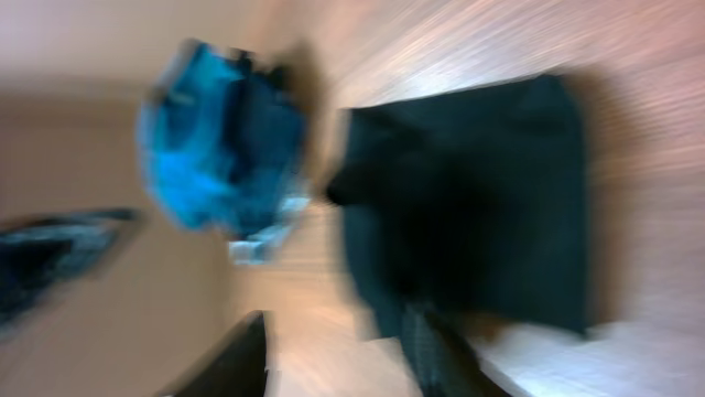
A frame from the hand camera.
- does the dark fabric seen at (456, 186) fall within 7.5 centimeters of gripper tips
(yes/no)
- no
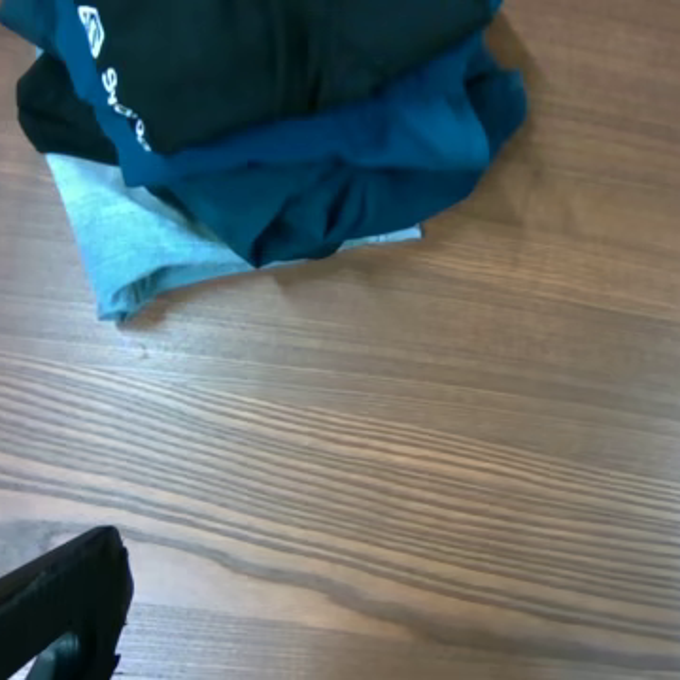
- does the dark fabric seen at (225, 65) fall within 20 centimeters of gripper tips
(yes/no)
- no
